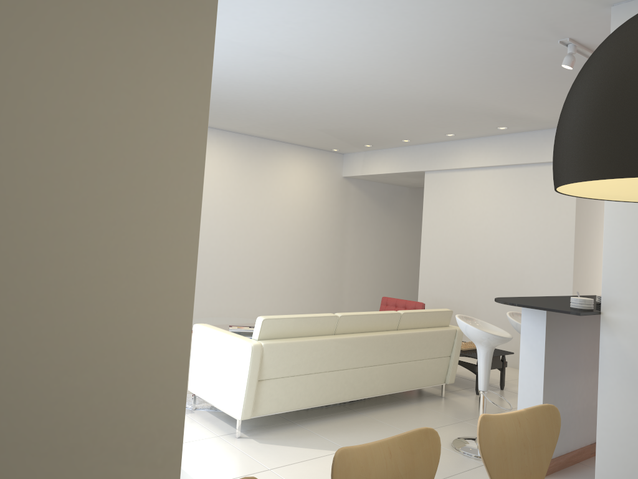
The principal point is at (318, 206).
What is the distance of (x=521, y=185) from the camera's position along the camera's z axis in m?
7.58

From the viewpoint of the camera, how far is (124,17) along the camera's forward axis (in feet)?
6.52

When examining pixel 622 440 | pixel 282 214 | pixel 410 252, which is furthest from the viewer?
pixel 410 252

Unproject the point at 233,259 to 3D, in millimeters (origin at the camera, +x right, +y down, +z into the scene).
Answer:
(-1374, 843, 8910)

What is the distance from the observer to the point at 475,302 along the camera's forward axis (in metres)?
7.98

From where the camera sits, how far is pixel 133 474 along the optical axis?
200 cm

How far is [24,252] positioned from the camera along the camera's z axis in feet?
5.83

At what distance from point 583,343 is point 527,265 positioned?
10.7ft

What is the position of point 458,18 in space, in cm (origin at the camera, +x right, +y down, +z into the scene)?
(101, -135, 397)

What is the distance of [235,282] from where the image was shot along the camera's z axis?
892cm

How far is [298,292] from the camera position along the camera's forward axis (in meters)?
9.73

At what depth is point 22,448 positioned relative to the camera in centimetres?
177

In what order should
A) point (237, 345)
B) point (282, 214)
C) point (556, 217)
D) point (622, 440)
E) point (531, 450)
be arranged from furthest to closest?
point (282, 214), point (556, 217), point (237, 345), point (622, 440), point (531, 450)

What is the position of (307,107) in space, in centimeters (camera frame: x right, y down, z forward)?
(-15, -125, 695)

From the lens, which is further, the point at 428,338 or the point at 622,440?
the point at 428,338

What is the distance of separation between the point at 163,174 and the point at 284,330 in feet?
8.44

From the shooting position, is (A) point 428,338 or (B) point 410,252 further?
(B) point 410,252

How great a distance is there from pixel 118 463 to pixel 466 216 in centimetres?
696

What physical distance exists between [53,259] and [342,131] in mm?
6750

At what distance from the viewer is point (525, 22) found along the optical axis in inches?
156

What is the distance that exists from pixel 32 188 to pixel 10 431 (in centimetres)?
78

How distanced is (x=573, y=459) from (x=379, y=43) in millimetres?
3550

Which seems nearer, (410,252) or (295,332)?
(295,332)
